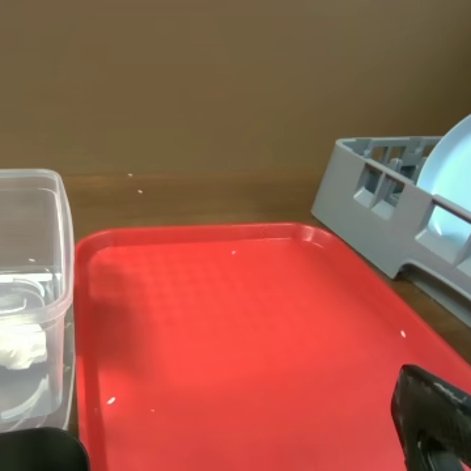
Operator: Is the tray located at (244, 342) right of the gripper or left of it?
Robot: right
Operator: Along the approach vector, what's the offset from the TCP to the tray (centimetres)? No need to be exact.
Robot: 21
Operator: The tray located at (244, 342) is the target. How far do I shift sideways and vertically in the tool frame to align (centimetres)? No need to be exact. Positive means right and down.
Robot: 5, 16
